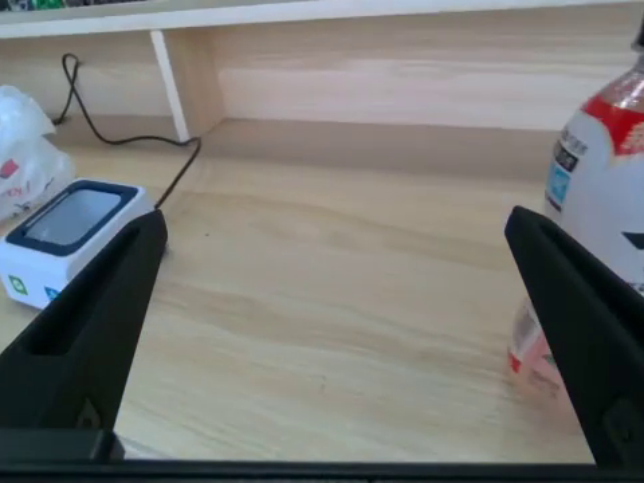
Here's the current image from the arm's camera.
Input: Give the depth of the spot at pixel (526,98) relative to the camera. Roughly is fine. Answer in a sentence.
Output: The distance from the camera to the spot at pixel (526,98) comes out to 53cm.
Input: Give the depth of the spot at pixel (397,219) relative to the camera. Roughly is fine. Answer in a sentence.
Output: The distance from the camera to the spot at pixel (397,219) comes out to 42cm.
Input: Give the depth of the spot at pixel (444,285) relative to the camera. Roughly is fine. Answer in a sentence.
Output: The distance from the camera to the spot at pixel (444,285) comes out to 35cm.
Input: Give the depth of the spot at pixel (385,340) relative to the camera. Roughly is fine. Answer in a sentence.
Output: The distance from the camera to the spot at pixel (385,340) comes out to 31cm.
